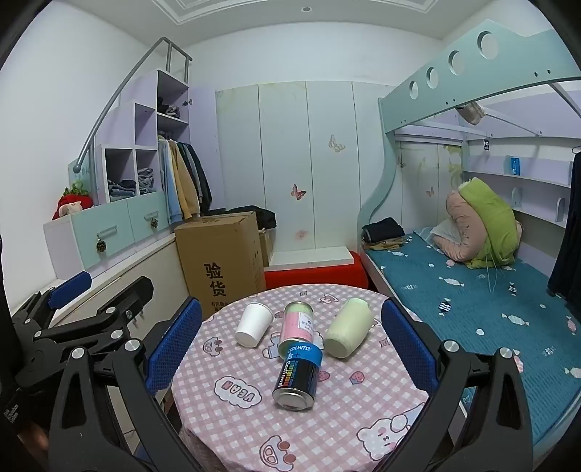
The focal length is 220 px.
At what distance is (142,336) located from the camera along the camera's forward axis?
811 millimetres

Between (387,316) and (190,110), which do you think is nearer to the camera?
(387,316)

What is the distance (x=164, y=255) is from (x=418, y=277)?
4.846 ft

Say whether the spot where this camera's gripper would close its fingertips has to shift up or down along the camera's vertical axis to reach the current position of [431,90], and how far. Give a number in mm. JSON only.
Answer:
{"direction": "up", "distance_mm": 801}

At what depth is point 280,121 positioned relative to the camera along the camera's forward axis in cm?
167.4

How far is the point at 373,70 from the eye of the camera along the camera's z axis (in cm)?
150.1

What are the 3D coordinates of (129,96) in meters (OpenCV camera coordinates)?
(-1.185, -1.031, 1.088)

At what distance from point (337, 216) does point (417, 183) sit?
81.1 cm

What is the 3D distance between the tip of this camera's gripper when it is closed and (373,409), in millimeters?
304

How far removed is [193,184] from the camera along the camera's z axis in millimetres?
1434

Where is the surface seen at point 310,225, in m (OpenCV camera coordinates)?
(0.175, -0.092, 1.907)

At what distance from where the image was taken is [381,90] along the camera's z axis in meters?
1.547

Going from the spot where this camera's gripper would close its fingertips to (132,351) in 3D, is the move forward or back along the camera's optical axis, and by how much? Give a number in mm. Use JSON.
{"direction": "back", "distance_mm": 70}

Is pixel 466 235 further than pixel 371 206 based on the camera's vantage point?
No

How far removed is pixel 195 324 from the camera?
10.2 cm

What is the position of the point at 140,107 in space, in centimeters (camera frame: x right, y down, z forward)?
(-92.7, -80.2, 99.4)

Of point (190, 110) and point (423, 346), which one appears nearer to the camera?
point (423, 346)

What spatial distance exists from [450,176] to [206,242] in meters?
2.152

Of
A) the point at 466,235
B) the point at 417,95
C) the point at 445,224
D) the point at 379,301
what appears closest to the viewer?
the point at 379,301

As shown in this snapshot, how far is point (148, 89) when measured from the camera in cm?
107.4

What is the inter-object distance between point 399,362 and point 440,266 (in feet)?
3.883

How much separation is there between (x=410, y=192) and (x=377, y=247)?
0.651 m

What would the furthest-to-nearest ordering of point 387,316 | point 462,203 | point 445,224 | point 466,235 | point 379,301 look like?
point 445,224 → point 462,203 → point 466,235 → point 379,301 → point 387,316

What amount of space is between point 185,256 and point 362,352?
45.06 inches

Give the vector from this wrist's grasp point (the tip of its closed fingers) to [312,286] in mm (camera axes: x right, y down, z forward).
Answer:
(70, 121, 565)

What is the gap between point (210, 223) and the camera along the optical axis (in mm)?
1207

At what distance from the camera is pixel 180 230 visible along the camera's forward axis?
1.188 metres
